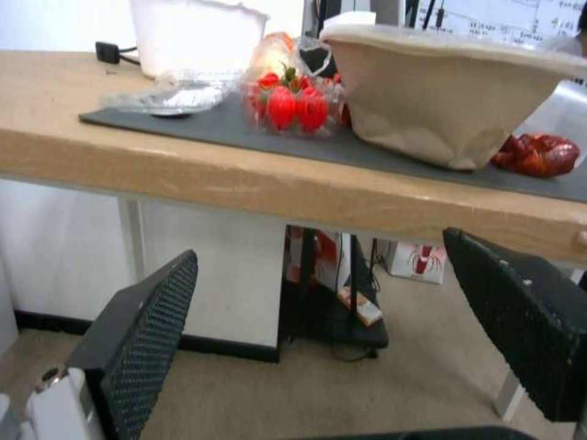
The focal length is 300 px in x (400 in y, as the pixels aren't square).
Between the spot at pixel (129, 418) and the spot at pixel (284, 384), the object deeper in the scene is the spot at pixel (284, 384).
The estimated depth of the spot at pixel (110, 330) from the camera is 3.0 in.
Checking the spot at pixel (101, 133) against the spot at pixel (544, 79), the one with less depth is the spot at pixel (544, 79).
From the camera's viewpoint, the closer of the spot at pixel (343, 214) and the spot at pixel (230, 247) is the spot at pixel (343, 214).
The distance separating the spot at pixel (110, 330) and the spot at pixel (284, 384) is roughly 39.7 in.
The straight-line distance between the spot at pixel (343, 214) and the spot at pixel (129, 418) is 5.5 in.
